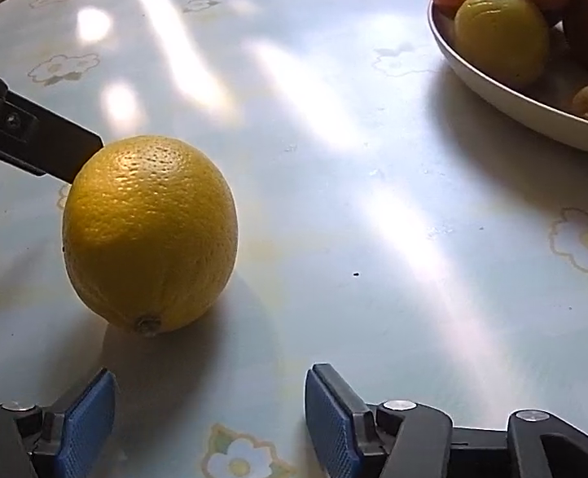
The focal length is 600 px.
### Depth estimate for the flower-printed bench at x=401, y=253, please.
21.0 cm

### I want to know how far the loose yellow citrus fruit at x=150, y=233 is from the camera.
15.7 cm

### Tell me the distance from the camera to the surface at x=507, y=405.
16.3 cm

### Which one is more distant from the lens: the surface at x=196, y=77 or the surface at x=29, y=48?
The surface at x=29, y=48

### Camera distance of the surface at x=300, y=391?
17.3 cm

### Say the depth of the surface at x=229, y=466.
15.8 cm

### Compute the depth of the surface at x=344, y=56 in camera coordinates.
31.6 cm

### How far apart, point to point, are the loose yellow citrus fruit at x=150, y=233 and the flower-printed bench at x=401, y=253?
9.2 cm

